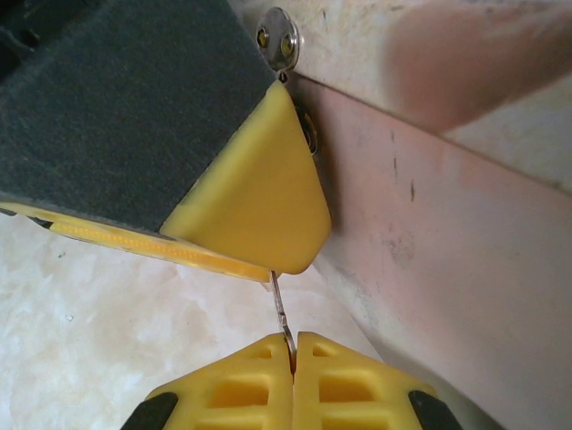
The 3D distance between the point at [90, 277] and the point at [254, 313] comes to 12.6 centimeters.
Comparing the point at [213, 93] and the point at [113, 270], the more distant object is the point at [113, 270].
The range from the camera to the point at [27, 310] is 24.2 centimeters.
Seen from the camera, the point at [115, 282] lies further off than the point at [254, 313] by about 3.9 centimeters.
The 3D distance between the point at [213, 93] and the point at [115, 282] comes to 21.2 centimeters.
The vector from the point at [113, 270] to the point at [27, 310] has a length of 6.5 centimeters.
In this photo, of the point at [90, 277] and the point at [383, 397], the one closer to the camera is the point at [383, 397].
